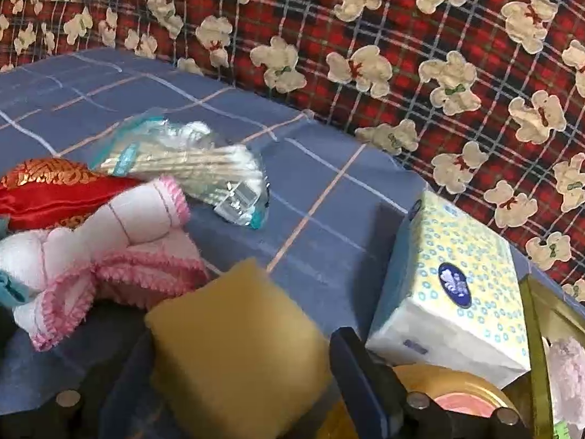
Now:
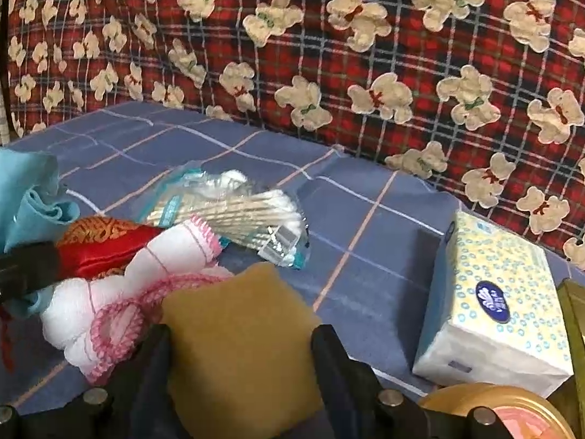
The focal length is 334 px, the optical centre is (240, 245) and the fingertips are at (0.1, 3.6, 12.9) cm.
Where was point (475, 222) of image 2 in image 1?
[442, 204]
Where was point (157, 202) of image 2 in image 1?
[113, 149]
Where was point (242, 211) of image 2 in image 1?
[202, 164]
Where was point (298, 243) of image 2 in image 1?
[257, 202]
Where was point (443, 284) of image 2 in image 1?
[405, 260]
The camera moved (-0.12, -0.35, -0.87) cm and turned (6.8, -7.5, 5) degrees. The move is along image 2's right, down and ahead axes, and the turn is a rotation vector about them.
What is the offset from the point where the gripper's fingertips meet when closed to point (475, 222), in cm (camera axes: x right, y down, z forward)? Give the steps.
Match in image 1: (442, 204)
Lens distortion: too large to triangulate
Depth by eye ≈ 20.1 cm
Right of the camera ≈ 17.3 cm
Down from the camera ≈ -1.7 cm
Offset = (right, down, depth) - fingertips = (17.3, -1.7, 20.1) - (0.1, 3.6, 12.9) = (17.2, -5.3, 7.2) cm
Would closing now pinch that exact spot? no
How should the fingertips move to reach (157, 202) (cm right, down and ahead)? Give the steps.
Match in image 1: (113, 149)
Lens distortion: too large to triangulate
Depth by eye ≈ 18.9 cm
Right of the camera = (x - centre x) · depth / focal length = (157 - 240) · 18.9 / 334 = -4.7 cm
Down from the camera = (y - centre y) · depth / focal length = (202 - 245) · 18.9 / 334 = -2.4 cm
Offset = (right, down, depth) - fingertips = (-4.7, -2.4, 18.9) - (0.1, 3.6, 12.9) = (-4.8, -6.0, 6.0) cm
Would closing now pinch that exact spot? no
